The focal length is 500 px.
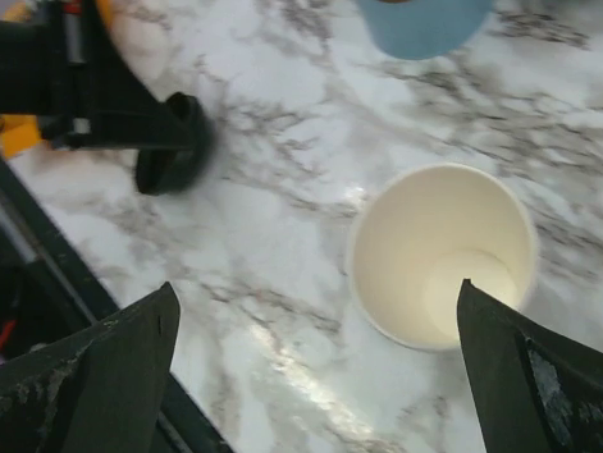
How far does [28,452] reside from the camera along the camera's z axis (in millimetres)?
80

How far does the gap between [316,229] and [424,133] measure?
0.108 m

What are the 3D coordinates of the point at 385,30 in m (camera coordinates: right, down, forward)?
(0.063, -0.146, 0.373)

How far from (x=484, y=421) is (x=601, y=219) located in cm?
23.3

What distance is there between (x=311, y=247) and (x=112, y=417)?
11.00 inches

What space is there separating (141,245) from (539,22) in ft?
1.218

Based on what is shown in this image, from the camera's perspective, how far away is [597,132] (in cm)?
31.6

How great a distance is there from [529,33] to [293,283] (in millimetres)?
253

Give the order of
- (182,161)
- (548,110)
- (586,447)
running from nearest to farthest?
(586,447), (548,110), (182,161)

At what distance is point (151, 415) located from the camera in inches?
5.10

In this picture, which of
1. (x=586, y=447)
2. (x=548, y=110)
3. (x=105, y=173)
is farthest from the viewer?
(x=105, y=173)

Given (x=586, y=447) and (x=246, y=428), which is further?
(x=246, y=428)

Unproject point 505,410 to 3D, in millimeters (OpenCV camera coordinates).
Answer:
(44, 40, 106)

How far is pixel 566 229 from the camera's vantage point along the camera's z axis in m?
0.306

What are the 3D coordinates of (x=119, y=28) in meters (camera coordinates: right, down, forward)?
(-0.200, -0.219, 0.571)

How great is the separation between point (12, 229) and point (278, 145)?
316mm

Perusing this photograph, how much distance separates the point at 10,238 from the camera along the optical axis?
0.539 metres

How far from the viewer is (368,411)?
0.326 meters

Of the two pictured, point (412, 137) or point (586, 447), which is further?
point (412, 137)

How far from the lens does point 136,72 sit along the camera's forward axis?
0.535 m

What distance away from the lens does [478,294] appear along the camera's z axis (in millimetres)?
132

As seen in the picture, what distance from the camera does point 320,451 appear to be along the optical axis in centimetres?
33.1

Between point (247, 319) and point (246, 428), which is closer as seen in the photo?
point (246, 428)
